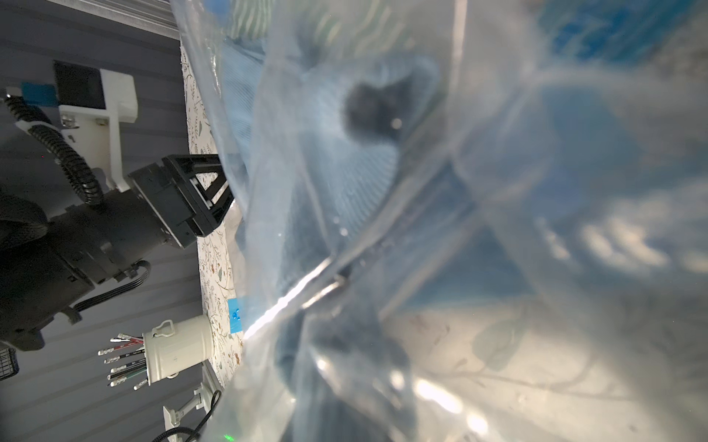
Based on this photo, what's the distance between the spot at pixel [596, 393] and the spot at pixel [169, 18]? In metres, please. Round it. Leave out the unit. 0.78
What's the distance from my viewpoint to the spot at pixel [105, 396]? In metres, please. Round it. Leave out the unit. 0.55
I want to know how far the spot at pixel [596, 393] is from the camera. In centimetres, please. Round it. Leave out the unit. 8
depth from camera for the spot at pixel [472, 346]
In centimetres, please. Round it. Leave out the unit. 11
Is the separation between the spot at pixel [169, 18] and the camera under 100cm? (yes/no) Yes
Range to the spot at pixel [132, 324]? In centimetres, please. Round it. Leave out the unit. 57
